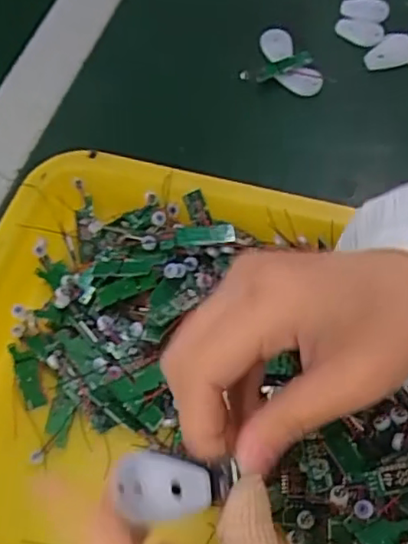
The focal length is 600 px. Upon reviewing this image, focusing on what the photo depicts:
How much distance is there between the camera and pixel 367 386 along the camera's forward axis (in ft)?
0.64

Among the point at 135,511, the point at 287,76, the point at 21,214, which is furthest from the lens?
the point at 287,76

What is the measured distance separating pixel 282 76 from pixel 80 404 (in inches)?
11.00

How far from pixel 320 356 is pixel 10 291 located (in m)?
0.22

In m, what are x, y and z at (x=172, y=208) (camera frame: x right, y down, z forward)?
(-0.019, -0.037, 0.381)

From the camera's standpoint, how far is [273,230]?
0.36 meters

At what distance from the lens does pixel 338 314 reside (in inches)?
7.39

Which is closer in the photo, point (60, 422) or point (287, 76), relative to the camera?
point (60, 422)

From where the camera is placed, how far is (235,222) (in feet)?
1.21

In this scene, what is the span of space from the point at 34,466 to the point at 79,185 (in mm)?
177

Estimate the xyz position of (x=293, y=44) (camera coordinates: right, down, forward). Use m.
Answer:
(0.068, -0.166, 0.478)

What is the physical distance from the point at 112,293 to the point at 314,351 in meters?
0.17

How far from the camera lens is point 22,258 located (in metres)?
0.37

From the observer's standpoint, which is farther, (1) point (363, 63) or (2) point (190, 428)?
(1) point (363, 63)

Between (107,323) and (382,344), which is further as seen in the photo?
(107,323)

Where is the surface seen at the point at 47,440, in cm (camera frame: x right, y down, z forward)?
(-8.5, 9.2, 31.8)

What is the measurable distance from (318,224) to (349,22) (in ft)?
0.69

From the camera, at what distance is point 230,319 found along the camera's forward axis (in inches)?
7.36

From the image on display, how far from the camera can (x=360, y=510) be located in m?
0.24

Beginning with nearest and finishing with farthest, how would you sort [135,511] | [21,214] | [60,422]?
1. [135,511]
2. [60,422]
3. [21,214]

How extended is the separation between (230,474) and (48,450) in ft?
0.53

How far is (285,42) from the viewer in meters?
0.48

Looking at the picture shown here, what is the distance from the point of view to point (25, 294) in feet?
1.20
